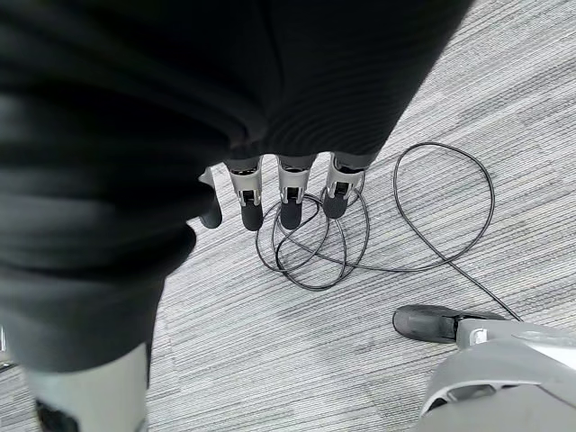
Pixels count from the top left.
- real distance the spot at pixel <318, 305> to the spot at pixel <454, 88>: 554 millimetres
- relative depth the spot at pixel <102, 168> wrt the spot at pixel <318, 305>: -619 millimetres
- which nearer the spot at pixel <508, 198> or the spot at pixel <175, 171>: The spot at pixel <175, 171>
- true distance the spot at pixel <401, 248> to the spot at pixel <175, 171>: 608 millimetres
